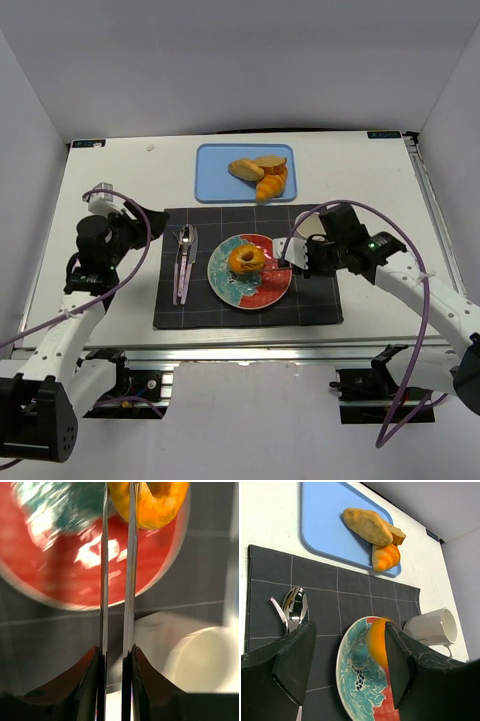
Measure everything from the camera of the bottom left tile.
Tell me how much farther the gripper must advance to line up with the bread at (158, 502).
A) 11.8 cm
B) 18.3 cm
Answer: A) 11.8 cm
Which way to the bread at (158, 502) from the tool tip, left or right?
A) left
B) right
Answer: B) right
